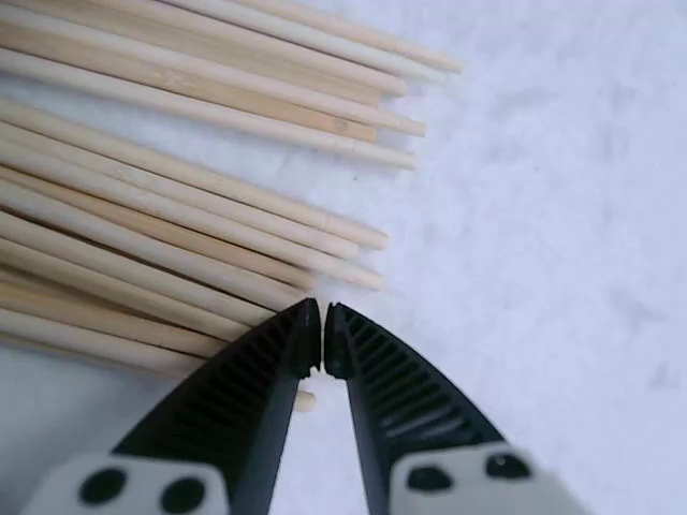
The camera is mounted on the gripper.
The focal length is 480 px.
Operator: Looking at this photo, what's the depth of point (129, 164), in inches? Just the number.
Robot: 5.7
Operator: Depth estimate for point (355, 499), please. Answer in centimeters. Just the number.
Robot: 16.3
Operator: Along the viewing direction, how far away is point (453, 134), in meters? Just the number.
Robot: 0.180
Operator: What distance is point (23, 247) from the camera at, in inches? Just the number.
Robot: 5.3
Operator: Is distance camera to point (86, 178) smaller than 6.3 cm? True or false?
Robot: false
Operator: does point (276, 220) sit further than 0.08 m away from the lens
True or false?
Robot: true
